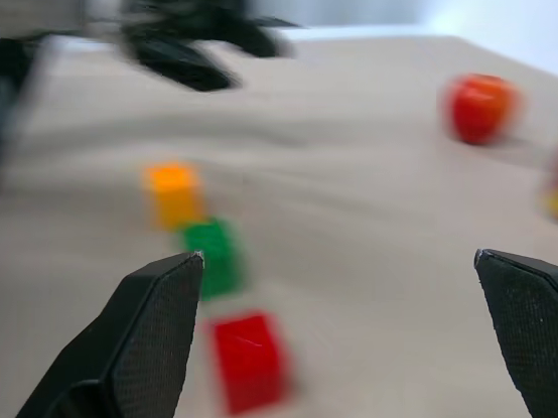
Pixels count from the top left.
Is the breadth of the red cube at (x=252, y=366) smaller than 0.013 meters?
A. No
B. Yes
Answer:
A
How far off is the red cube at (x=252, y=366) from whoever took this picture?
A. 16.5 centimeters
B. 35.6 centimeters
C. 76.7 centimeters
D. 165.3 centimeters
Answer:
A
